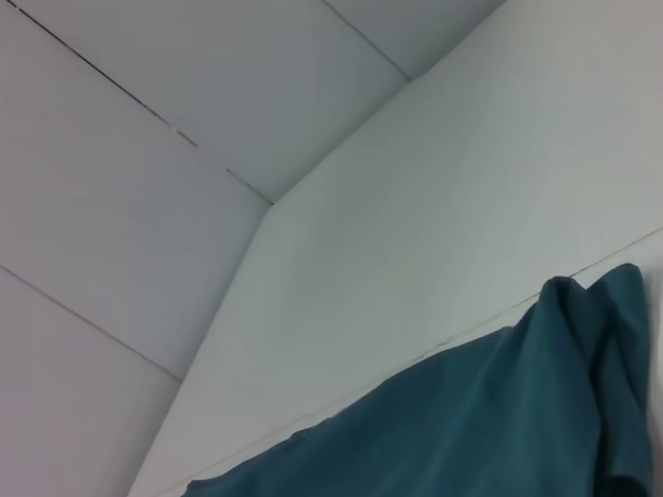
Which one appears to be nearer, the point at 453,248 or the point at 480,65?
the point at 453,248

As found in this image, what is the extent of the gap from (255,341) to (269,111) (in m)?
0.423

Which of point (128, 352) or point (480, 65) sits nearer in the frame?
point (480, 65)

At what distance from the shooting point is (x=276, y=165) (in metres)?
1.269

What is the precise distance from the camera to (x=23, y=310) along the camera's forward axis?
102.7cm

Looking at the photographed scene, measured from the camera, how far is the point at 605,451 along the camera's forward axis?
330 millimetres

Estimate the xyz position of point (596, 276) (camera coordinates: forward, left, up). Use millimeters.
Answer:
(442, -159, -17)

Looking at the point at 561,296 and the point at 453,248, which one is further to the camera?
the point at 453,248

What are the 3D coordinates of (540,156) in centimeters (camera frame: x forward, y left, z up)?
(60.2, -17.1, 7.5)

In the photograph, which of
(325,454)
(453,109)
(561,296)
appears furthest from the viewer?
(453,109)

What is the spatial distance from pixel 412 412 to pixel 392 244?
269mm

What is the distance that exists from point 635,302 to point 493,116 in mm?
387

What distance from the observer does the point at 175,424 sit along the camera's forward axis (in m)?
0.991

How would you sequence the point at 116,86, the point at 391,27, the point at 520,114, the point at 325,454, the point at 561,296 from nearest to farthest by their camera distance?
the point at 561,296, the point at 325,454, the point at 520,114, the point at 391,27, the point at 116,86

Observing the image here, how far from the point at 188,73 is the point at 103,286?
353 millimetres

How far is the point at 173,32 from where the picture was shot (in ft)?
3.655

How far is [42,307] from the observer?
1.045 metres

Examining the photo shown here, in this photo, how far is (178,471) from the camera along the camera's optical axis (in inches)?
33.88

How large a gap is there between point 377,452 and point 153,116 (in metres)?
0.882

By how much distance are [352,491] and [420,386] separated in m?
0.085

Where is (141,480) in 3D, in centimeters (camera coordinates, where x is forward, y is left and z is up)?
(96.4, 24.4, -29.7)

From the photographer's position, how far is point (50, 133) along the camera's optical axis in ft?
3.738

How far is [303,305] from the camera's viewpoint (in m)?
0.857
